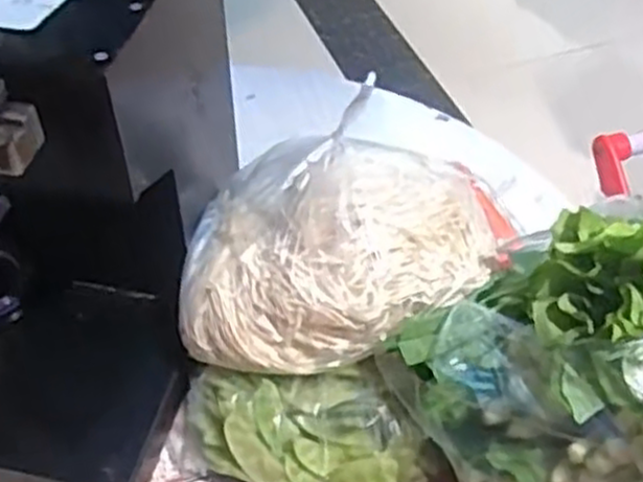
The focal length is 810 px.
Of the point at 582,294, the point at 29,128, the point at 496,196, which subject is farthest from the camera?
the point at 496,196

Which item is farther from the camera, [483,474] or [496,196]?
[496,196]

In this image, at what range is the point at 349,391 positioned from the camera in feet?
2.352

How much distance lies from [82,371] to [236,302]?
0.589 ft

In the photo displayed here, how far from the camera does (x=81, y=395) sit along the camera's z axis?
74.0cm

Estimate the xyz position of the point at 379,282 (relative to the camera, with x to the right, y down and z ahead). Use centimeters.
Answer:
(4.8, 3.5, 68.0)

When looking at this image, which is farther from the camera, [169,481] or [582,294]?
[169,481]

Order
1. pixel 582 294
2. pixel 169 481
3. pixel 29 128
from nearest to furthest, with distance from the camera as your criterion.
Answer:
pixel 29 128 < pixel 582 294 < pixel 169 481

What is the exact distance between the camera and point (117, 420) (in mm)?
714

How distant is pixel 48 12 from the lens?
1.852 ft

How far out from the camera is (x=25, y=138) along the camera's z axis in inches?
21.08

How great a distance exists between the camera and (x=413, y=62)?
2.472 m

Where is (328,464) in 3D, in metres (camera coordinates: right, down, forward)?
(0.006, 0.191, 0.695)

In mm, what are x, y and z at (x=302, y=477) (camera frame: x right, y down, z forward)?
(-16, 201, 694)

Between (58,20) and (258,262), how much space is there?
0.252 m

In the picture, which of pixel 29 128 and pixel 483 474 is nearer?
pixel 29 128

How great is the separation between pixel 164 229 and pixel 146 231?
18 mm

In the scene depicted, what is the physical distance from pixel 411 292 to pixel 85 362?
31.5 centimetres

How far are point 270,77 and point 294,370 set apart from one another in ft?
1.755

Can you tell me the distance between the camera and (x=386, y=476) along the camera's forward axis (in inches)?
27.16

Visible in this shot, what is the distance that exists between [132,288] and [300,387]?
20.5 cm

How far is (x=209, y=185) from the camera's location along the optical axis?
2.526 ft

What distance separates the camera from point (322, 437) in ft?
2.343
